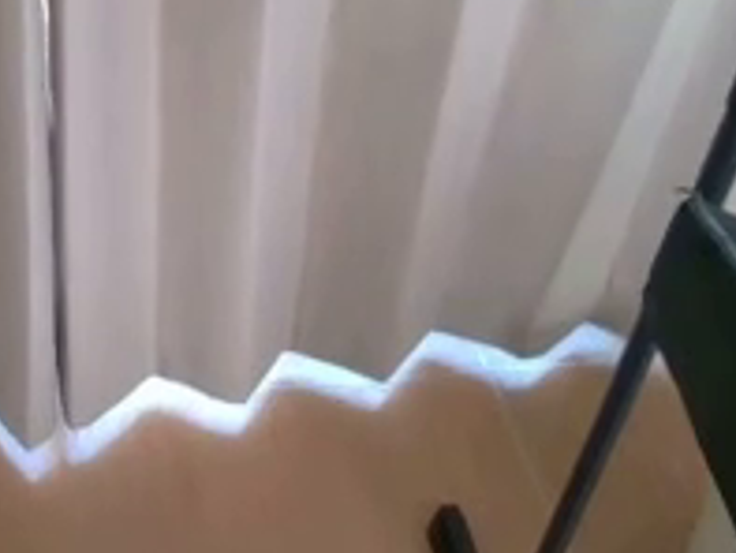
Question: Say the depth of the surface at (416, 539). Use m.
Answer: ~1.478 m

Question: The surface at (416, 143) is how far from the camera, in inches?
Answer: ~52.5 in

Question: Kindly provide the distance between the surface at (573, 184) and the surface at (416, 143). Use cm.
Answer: ~22.2 cm

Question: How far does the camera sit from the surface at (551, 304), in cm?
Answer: ~159.1 cm

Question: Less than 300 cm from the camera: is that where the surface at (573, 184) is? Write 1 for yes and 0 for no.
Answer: 1

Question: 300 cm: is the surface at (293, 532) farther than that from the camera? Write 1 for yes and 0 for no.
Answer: 0

